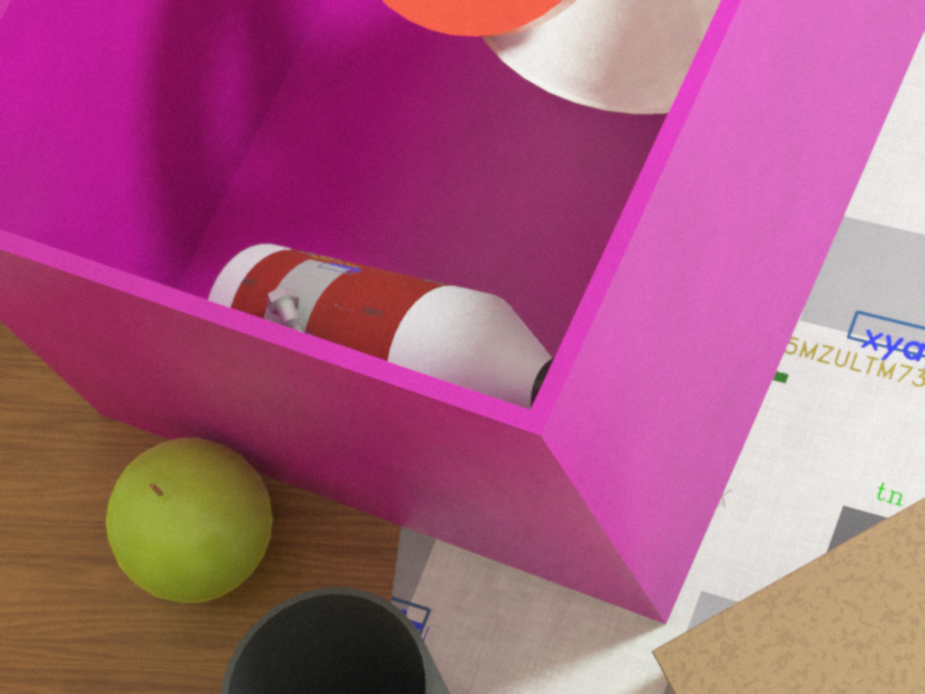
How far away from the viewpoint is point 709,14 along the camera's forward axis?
42.50 inches

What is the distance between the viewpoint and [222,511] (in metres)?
1.069

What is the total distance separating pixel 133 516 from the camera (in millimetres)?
1072

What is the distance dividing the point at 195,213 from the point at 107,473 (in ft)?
0.433

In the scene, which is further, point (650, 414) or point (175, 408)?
point (175, 408)

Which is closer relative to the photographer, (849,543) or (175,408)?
(849,543)

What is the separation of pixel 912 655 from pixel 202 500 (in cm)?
31.0

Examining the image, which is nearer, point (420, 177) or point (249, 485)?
point (249, 485)

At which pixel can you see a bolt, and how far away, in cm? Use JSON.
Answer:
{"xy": [285, 307], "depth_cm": 105.5}

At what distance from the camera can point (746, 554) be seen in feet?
3.471

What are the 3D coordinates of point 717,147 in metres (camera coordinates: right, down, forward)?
(0.097, -0.076, 0.935)

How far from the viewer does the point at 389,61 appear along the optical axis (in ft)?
3.963

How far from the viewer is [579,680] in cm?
105.6

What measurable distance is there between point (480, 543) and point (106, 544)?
190 mm

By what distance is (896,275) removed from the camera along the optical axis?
109.1 centimetres

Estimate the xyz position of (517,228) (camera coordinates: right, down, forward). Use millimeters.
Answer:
(26, -55, 1150)

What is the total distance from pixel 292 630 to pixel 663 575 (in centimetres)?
15.7

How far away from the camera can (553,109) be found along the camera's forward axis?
1.171 m
